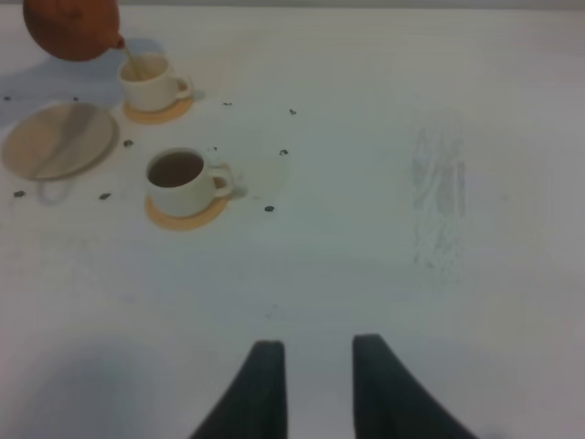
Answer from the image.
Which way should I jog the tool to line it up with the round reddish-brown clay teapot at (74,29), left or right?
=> left
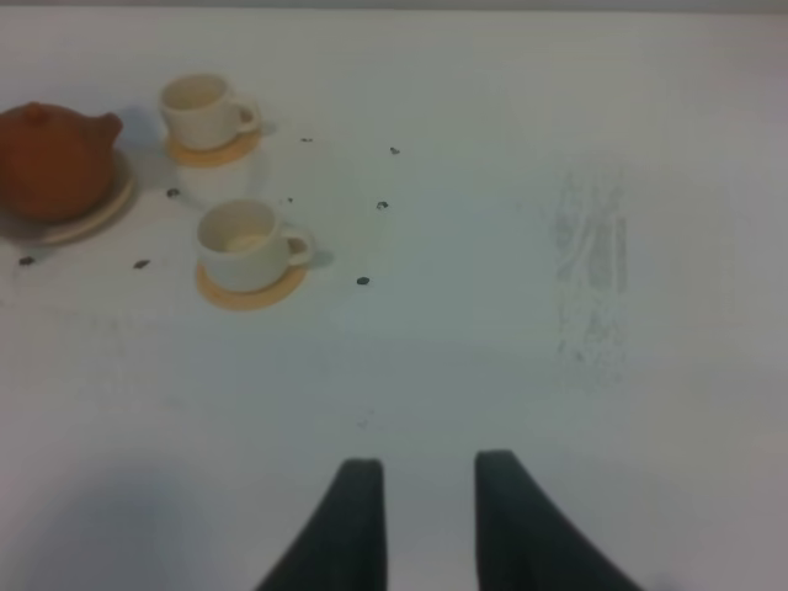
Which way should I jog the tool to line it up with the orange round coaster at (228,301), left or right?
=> left
